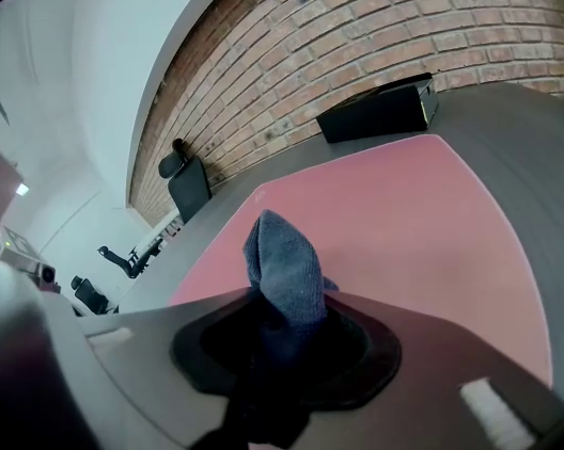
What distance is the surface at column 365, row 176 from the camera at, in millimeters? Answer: approx. 200mm
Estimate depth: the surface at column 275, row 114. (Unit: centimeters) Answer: approx. 55.3cm
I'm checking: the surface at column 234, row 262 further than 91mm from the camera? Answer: yes
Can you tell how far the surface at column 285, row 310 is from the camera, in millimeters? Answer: approx. 80mm
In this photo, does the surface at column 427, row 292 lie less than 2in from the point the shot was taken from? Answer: no
